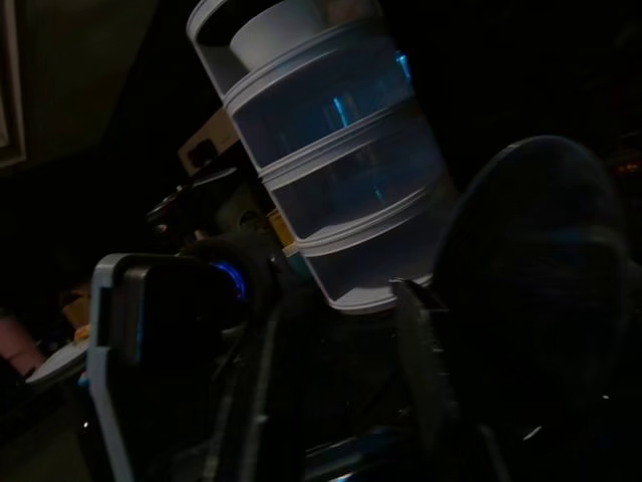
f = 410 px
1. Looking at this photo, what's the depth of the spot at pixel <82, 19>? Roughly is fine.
I'd estimate 28 in.
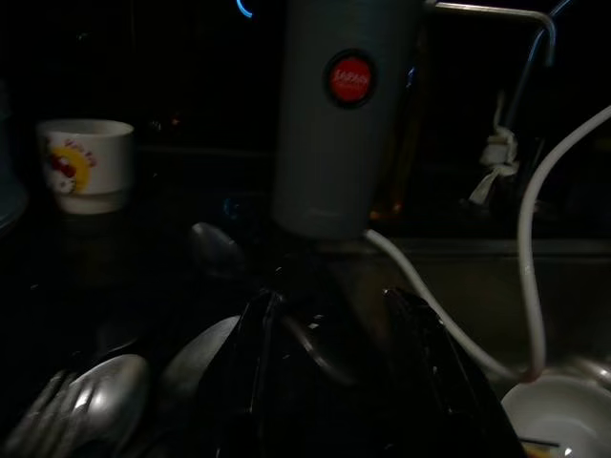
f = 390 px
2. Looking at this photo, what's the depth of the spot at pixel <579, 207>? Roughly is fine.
I'd estimate 22 in.
